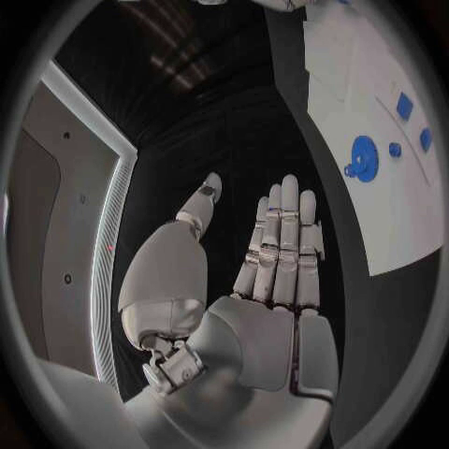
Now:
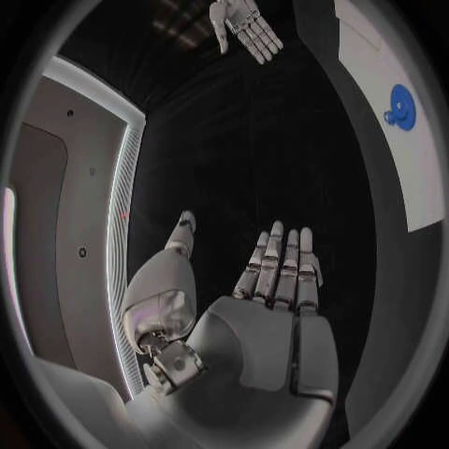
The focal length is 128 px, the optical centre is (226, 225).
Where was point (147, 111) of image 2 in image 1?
[139, 147]
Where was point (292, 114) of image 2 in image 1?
[270, 160]
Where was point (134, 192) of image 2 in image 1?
[121, 226]
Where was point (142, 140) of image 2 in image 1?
[132, 175]
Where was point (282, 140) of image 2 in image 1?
[260, 186]
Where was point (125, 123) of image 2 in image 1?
[117, 156]
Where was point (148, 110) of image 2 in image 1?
[140, 146]
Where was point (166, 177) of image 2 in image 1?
[153, 216]
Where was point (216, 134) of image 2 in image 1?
[200, 179]
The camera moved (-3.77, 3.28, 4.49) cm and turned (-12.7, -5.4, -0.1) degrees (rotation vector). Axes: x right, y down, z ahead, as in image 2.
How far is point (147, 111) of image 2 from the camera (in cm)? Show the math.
Match in image 1: (139, 147)
Lens distortion: too large to triangulate
Depth ~ 123.8 cm
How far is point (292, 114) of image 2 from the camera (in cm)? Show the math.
Match in image 1: (270, 160)
Lens distortion: too large to triangulate
Depth ~ 56.2 cm
